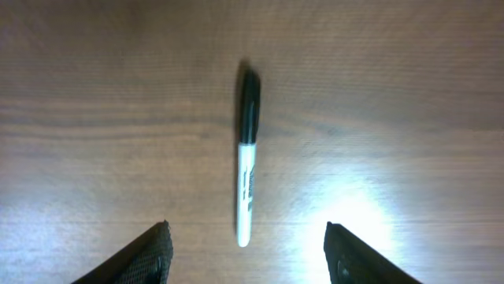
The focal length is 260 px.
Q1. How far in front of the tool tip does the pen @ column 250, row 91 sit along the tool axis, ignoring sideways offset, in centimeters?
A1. approximately 10.4cm

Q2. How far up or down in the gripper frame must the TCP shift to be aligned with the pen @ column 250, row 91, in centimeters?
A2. up by 2.9cm

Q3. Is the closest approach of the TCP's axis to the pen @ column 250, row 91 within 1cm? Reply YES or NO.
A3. NO

